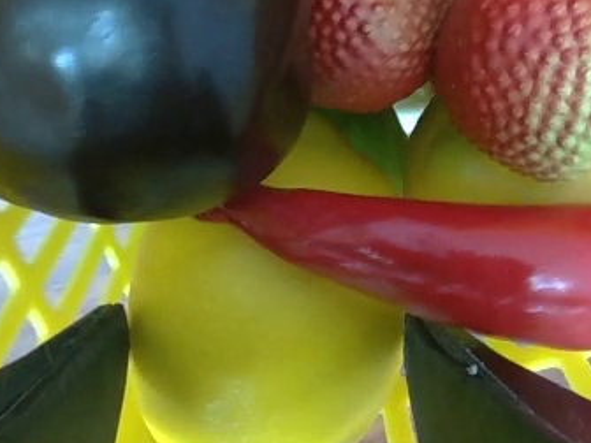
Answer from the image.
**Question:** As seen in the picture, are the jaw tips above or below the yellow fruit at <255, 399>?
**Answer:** above

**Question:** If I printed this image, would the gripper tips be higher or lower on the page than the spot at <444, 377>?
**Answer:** higher

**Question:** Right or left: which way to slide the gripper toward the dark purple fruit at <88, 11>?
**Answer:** left

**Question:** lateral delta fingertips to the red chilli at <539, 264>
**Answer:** 3.8 cm to the right

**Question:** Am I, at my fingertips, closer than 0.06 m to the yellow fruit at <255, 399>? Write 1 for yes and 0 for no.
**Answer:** 1

